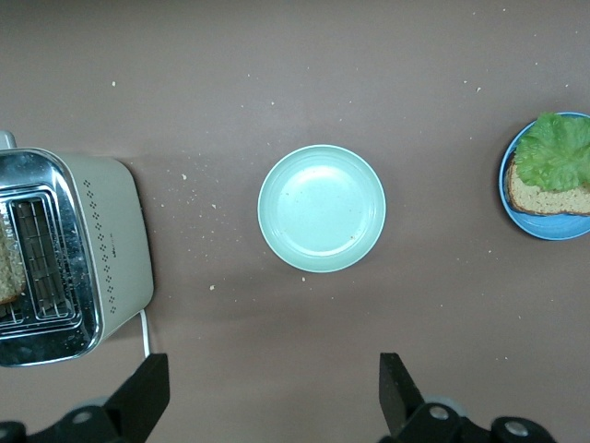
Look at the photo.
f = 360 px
> how far sideways is the toaster from the tool tip
A) right 0.240 m B) left 0.240 m
B
> How far is the toaster in front of your fingers, counting only the gripper's forward direction?
A) 0.506 m B) 2.323 m C) 1.085 m D) 0.236 m
D
